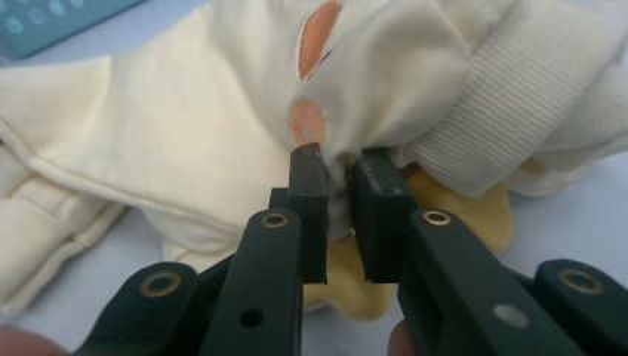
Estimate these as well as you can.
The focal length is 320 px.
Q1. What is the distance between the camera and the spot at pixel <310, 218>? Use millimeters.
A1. 79 mm

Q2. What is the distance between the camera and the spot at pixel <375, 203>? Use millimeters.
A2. 78 mm

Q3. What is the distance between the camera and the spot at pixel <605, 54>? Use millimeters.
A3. 80 mm

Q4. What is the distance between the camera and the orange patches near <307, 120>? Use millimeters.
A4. 101 mm

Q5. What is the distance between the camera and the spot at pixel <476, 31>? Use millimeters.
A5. 83 mm

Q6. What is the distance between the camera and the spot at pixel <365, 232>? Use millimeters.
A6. 86 mm

